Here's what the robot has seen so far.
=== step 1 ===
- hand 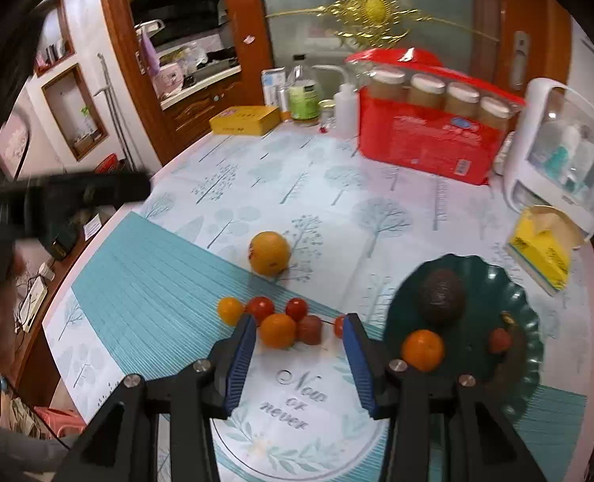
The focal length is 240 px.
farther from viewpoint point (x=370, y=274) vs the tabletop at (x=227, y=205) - The tabletop at (x=227, y=205).
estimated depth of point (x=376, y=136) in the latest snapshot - 39.4 cm.
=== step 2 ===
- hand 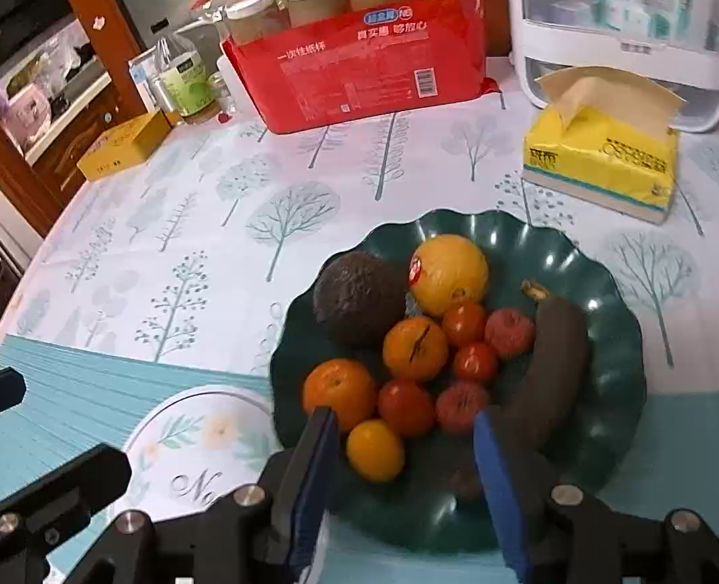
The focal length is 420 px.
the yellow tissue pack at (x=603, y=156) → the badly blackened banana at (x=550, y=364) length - 17.8 cm.
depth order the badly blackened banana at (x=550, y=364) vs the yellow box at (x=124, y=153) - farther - The yellow box.
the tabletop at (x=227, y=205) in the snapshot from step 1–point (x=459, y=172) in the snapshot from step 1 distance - 43.8 cm.
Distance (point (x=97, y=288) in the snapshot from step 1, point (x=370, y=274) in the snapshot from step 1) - 45.7 cm.
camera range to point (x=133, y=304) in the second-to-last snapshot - 29.7 cm.
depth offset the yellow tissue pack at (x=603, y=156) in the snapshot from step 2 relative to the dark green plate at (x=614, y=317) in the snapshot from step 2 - 4.7 cm.
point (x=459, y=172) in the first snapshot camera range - 37.6 cm.
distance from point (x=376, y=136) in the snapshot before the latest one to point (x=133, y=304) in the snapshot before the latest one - 49.3 cm.
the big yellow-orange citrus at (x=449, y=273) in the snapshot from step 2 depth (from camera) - 24.5 cm.
